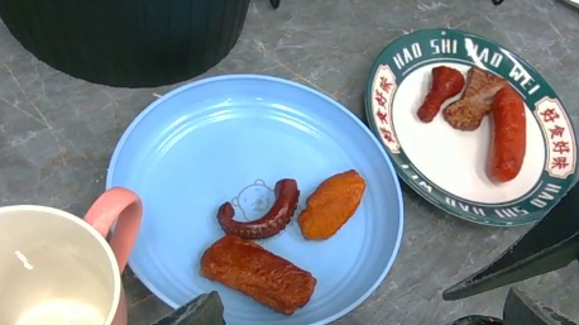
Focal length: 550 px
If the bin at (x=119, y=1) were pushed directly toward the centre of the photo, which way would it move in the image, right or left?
right
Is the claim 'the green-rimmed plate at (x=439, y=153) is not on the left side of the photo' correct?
yes
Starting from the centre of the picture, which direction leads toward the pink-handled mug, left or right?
left
